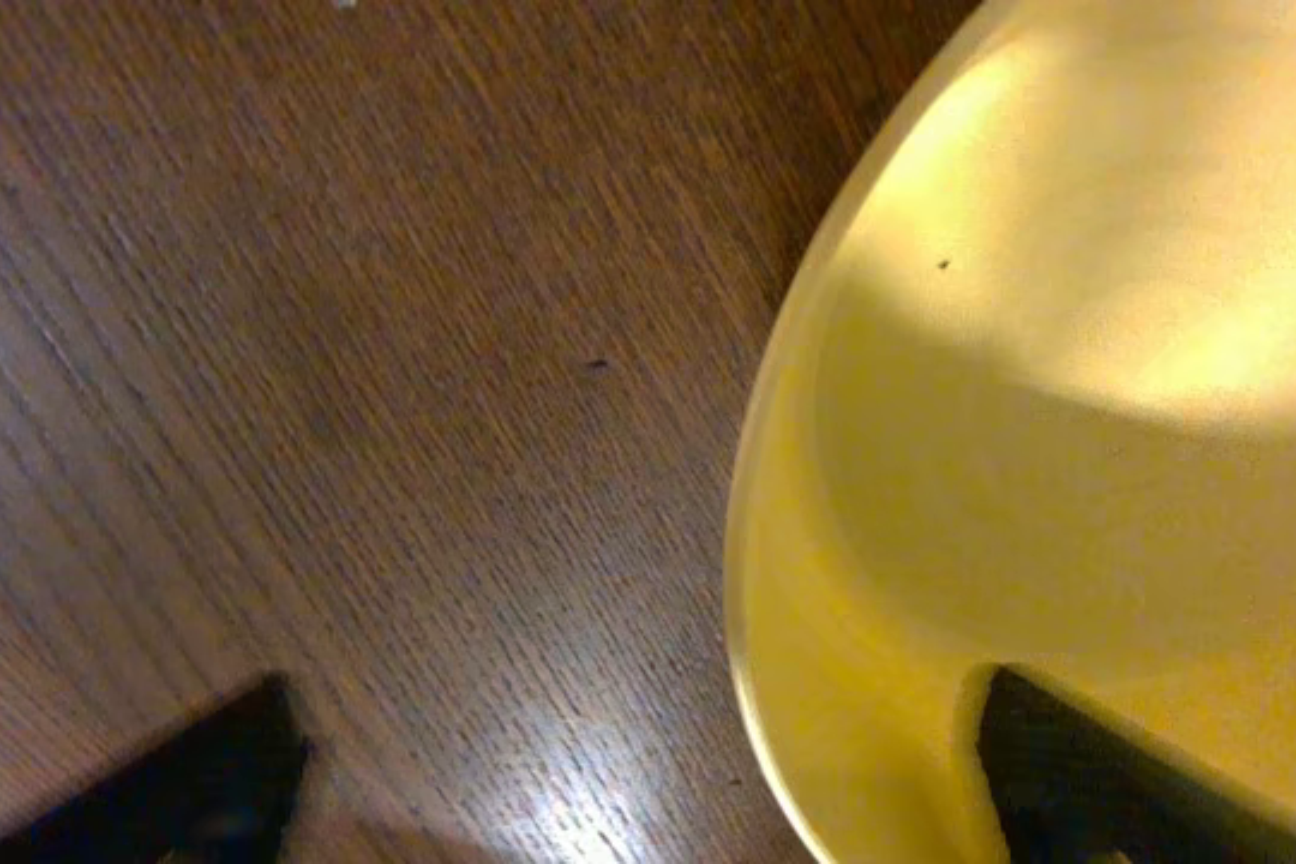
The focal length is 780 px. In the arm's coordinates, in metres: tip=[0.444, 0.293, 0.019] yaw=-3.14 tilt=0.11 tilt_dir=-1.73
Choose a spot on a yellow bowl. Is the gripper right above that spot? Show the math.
Yellow bowl: at (1074, 459)
Spot straight below the gripper: (640, 591)
Error right in the picture ≈ 0.059 m
Error up in the picture ≈ 0.026 m
Picture right, in the arm's axes = (cos(yaw), sin(yaw)) = (cos(-3.14), sin(-3.14)) = (-1.000, -0.002)
Picture up, in the arm's axes = (-sin(yaw), cos(yaw)) = (0.002, -1.000)
Move = error right · picture right + error up · picture up = 0.059 · (-1.000, -0.002) + 0.026 · (0.002, -1.000) = (-0.059, -0.026) m
Target = tip + move = (0.444, 0.293) + (-0.059, -0.026) = (0.385, 0.267) m
Length of the move = √((-0.059)² + (-0.026)²) = 0.064 m
Lined up (within 0.02 m)? 0.064 ≥ 0.02, so no
